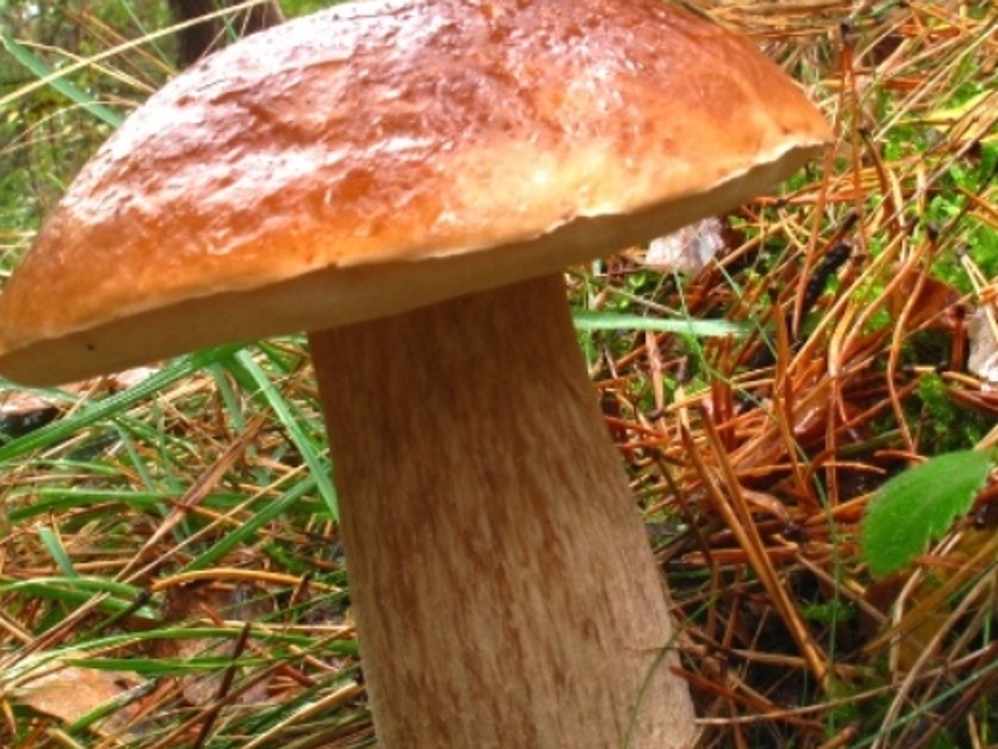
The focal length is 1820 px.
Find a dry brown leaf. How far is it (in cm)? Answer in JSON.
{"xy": [79, 694], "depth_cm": 44.0}
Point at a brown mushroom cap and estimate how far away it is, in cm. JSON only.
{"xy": [395, 165], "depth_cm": 25.8}
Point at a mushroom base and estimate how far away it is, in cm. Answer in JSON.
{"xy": [497, 598], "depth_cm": 31.6}
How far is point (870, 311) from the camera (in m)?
0.403
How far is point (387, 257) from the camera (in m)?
0.250
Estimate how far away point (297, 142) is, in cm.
26.7
